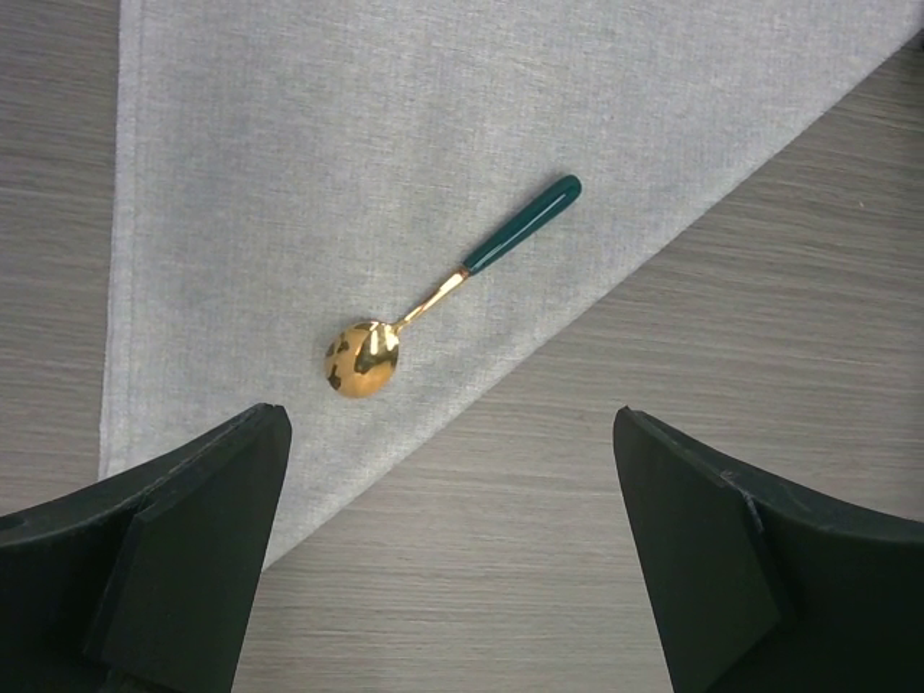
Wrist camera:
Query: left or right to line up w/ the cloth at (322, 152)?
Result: left
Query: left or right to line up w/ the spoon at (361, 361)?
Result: left
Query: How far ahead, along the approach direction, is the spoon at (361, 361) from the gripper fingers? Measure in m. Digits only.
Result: 0.113
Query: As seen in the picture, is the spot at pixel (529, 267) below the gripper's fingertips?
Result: no
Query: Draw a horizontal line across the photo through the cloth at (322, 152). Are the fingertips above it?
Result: no
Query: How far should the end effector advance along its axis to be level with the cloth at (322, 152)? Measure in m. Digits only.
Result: 0.207
